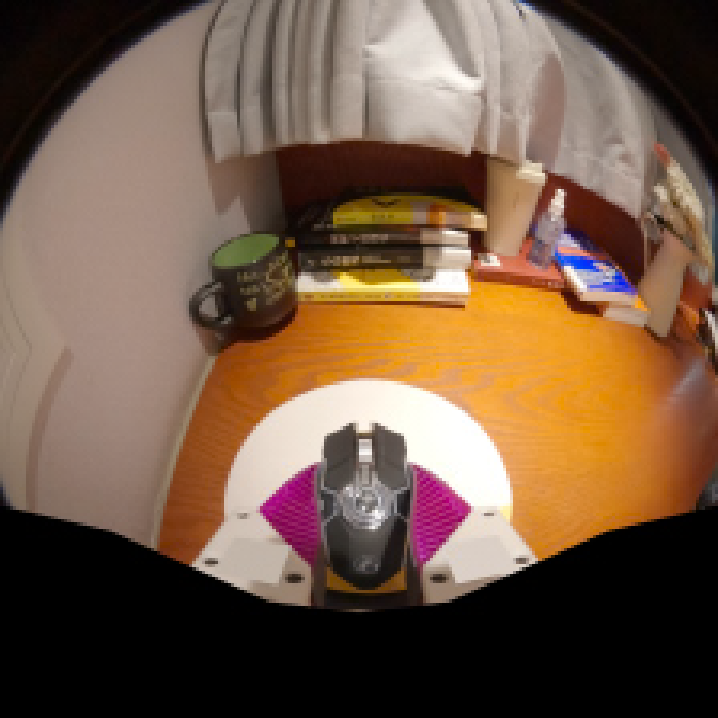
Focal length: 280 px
how far away is the point at (222, 392) from the camera in this shot
Report lengths in cm.
=> ~26.5 cm
Guess how far the point at (572, 376) is from the lens. Report lengths in cm.
=> ~25.3 cm
What's the distance from my viewpoint to the point at (187, 482)? Report lengths in cm.
=> ~20.1 cm
Which is the more distant of the point at (552, 492) and the point at (238, 280)?
=> The point at (238, 280)
